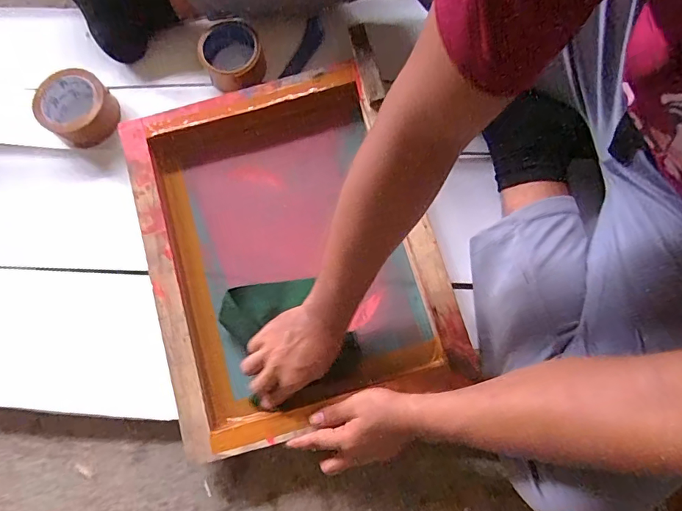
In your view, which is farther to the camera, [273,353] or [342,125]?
[342,125]

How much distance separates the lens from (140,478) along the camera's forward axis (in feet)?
1.93

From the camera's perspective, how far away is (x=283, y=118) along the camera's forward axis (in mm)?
631

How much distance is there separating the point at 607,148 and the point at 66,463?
0.79 metres

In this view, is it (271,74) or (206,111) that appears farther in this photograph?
(271,74)

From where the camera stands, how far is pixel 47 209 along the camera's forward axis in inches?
24.97

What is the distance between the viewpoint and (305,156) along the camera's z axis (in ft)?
2.13

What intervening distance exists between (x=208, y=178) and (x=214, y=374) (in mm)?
266

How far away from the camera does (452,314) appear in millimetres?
572

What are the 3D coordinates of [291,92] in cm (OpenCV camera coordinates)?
(-6.9, -22.6, 62.2)

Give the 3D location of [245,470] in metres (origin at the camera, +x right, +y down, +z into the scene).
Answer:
(-0.125, 0.282, 0.587)

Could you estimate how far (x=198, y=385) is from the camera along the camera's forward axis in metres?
0.57

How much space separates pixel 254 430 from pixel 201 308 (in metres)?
0.17

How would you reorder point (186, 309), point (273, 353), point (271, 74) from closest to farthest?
1. point (273, 353)
2. point (186, 309)
3. point (271, 74)

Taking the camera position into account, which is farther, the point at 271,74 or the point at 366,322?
the point at 271,74

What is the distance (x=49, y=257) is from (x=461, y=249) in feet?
1.89

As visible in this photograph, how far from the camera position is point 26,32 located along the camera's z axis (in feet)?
2.29

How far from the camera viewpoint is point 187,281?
0.60 meters

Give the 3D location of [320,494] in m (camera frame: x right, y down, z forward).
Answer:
(-0.027, 0.314, 0.588)

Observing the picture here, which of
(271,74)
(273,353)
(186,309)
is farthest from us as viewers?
(271,74)

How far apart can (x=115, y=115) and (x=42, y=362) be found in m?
0.36

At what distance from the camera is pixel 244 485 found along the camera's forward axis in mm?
584

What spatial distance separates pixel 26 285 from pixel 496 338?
636mm
